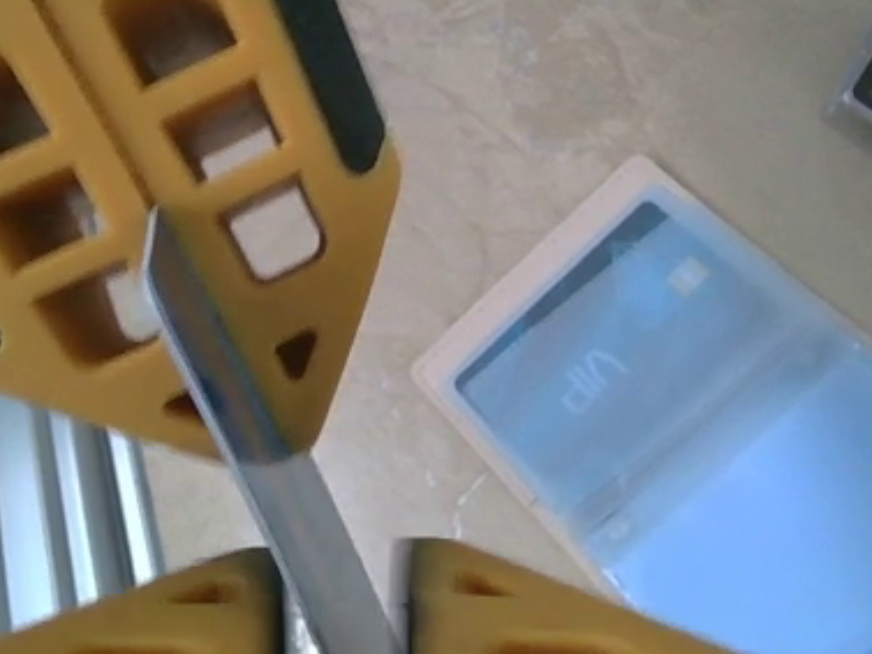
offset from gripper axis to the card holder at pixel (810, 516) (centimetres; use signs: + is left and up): (-12.3, -9.8)
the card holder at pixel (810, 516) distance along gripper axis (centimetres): 11.7
